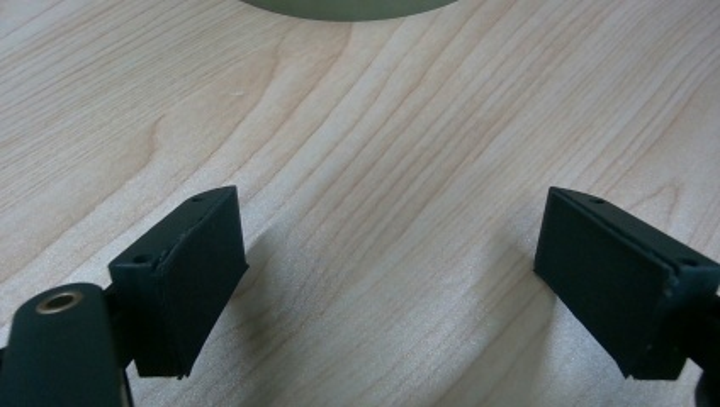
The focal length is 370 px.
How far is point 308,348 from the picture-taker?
0.09 meters

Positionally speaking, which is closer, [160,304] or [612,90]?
[160,304]

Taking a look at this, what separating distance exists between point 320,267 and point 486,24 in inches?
4.46

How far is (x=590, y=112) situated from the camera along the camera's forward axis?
12.4 centimetres

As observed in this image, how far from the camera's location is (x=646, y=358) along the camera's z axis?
62mm

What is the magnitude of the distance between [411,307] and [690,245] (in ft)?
0.27

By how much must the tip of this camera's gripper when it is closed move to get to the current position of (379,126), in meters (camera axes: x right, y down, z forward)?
(-0.003, -0.033, 0.008)

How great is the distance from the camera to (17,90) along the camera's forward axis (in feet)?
0.43

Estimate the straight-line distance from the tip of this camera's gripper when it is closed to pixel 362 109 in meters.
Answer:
0.04

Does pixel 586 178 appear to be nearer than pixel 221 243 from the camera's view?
No

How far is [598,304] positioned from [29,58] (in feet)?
0.65

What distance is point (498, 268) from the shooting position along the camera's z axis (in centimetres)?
10.1

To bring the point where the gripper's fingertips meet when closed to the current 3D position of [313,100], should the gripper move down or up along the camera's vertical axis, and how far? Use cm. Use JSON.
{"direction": "up", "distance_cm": 4.3}

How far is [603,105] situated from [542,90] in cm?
2.1

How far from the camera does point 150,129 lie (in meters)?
0.12

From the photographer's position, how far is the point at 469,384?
3.50 inches

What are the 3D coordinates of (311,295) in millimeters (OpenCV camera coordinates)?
(-13, 25, 99)

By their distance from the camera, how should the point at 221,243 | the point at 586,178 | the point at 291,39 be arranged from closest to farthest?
the point at 221,243
the point at 586,178
the point at 291,39

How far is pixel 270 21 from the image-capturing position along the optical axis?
5.66 inches

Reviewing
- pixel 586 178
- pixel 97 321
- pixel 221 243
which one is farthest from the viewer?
pixel 586 178

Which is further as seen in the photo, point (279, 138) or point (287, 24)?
point (287, 24)

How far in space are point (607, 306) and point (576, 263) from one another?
0.034 feet

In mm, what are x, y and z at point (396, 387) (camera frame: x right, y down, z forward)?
(9, 45, 89)

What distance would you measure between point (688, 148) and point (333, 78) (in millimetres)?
119

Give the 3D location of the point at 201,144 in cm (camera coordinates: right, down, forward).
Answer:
(-5.2, -1.9, 11.9)

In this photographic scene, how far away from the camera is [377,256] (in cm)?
10.3

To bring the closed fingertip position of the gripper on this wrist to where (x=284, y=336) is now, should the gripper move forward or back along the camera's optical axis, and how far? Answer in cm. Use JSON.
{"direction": "back", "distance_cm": 1.9}
